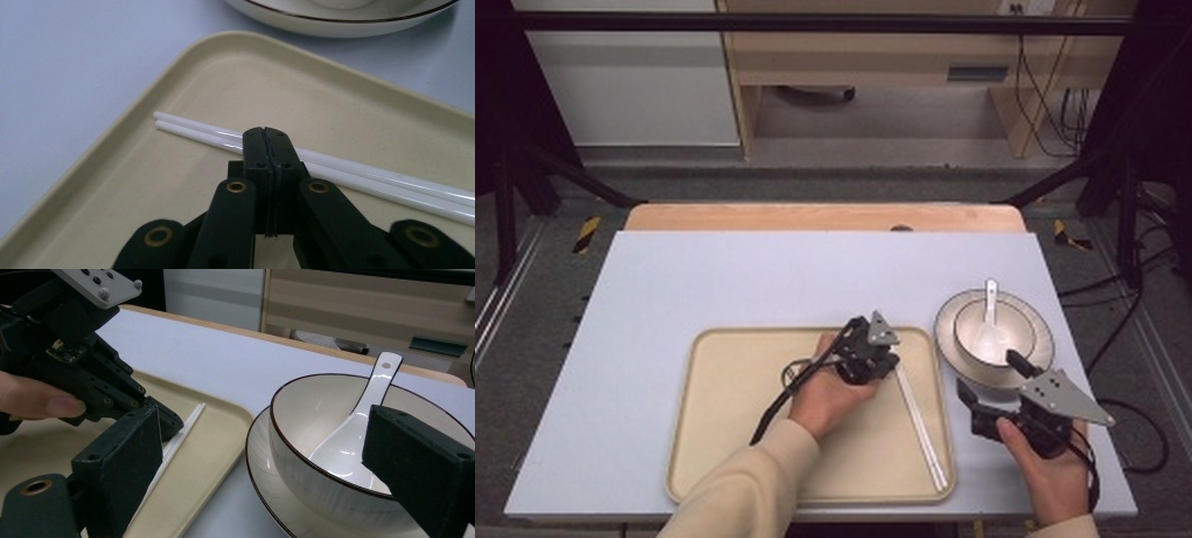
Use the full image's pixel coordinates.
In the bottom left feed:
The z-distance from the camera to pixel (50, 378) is 161 mm.
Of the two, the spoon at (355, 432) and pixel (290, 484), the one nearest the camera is pixel (290, 484).
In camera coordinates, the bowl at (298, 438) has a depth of 184 mm.
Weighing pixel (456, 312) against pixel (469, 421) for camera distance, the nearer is pixel (469, 421).
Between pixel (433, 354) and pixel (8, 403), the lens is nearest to pixel (8, 403).
